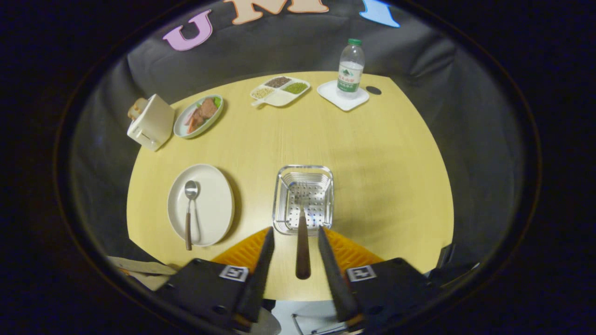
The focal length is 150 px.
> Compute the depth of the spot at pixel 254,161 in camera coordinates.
The depth is 13 in.
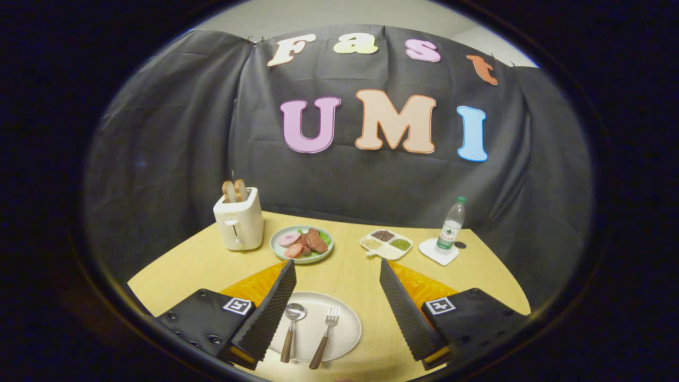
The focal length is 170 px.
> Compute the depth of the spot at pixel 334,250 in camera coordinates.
The depth is 21 in.
